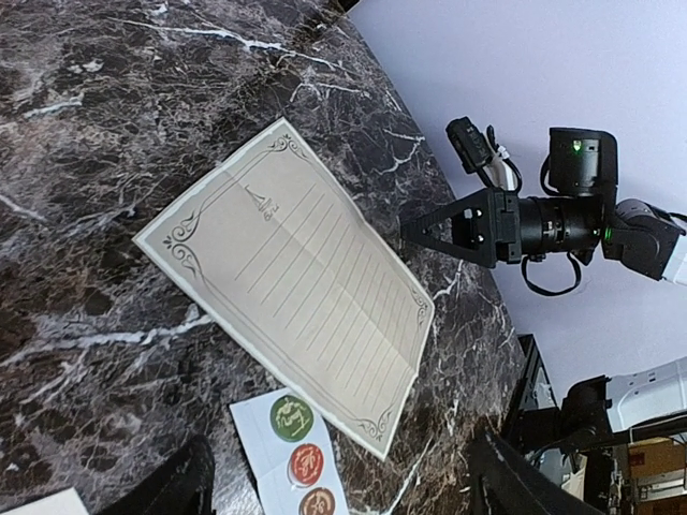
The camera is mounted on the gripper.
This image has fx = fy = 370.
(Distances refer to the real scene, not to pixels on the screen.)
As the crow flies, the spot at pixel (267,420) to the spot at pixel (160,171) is eighteen centimetres.
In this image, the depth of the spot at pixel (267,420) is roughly twenty-two centimetres.
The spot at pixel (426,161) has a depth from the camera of fifty-one centimetres.
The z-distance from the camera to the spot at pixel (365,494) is twenty-five centimetres.
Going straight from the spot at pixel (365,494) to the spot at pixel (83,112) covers thirty-five centimetres.
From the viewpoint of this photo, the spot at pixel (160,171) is twenty-two centimetres away.
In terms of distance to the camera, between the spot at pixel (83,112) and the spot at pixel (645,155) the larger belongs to the spot at pixel (645,155).
